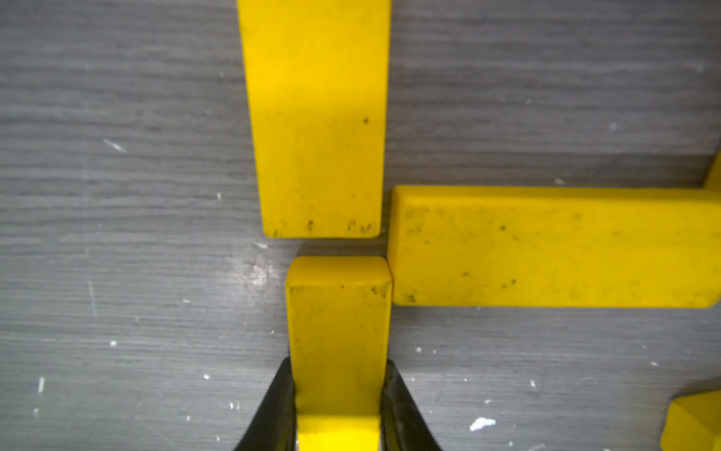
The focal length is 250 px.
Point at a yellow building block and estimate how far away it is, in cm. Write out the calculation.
Location: (339, 290)
Opposite edges: (290, 353), (386, 353)
Size in pixels = 386 - 290 = 96 px
True size ~ 2.9 cm
Depth = focal length * true size / size in pixels = 250 * 2.9 / 96 = 7.6 cm
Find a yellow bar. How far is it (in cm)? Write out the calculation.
Location: (314, 46)
Opposite edges: (251, 118), (385, 118)
Size in pixels = 385 - 251 = 134 px
True size ~ 3.1 cm
Depth = focal length * true size / size in pixels = 250 * 3.1 / 134 = 5.8 cm
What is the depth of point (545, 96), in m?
0.06
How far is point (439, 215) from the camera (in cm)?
6.5
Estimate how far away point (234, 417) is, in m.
0.11
